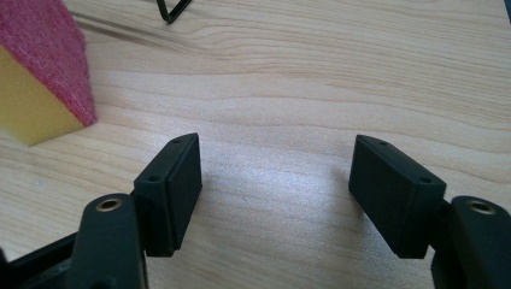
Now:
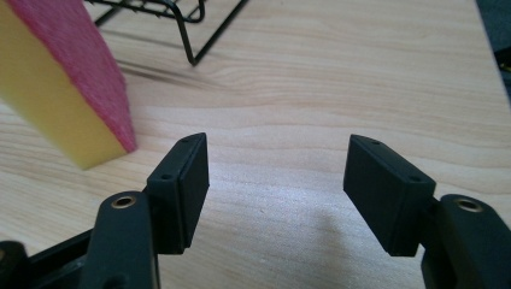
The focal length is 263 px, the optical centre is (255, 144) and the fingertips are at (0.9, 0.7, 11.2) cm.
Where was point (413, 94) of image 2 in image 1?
[422, 66]
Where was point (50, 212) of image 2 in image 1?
out of view
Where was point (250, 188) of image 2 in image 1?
[231, 171]
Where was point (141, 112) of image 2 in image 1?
[103, 77]
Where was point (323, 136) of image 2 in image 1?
[318, 112]
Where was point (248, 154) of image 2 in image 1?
[230, 131]
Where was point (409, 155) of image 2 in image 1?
[415, 137]
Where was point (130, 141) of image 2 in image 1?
[89, 114]
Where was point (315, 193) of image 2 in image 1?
[306, 178]
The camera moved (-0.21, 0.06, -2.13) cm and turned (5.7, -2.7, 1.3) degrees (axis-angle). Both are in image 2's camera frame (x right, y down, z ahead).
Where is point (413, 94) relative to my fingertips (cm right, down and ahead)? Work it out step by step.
Same point in image 1: (422, 66)
Lens distortion: small
Without the rotation = (422, 66) rotated by (-5.7, 2.7, -1.3) degrees = (434, 88)
Disparity in x = 434 - 413 = 21 px
Pixels from centre = 434 - 255 = 179 px
Depth = (focal length · move right - pixels from centre · move ahead) / disparity = (263 · (-0.21) - 179 · (-2.13)) / 21 = (-55.23 - (-381.27)) / 21 = 326.04 / 21 = 15.5 cm
Right of the camera ≈ 9.5 cm
Down from the camera ≈ -3.0 cm
From the fingertips = (right, down, depth) - fingertips = (9.5, -3.0, 15.5) - (0.9, 0.7, 11.2) = (8.6, -3.7, 4.3) cm
If I closed now, would that point be between the fingertips? no
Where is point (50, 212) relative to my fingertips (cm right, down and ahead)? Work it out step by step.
Same point in image 1: out of view, so can't triangulate
Depth ≈ 12.7 cm
Right of the camera = (x - centre x) · depth / focal length = (50 - 255) · 12.7 / 263 = -9.9 cm
Down from the camera = (y - centre y) · depth / focal length = (212 - 144) · 12.7 / 263 = 3.3 cm
From the fingertips = (right, down, depth) - fingertips = (-9.9, 3.3, 12.7) - (0.9, 0.7, 11.2) = (-10.8, 2.6, 1.5) cm
If I closed now, would that point be between the fingertips? no
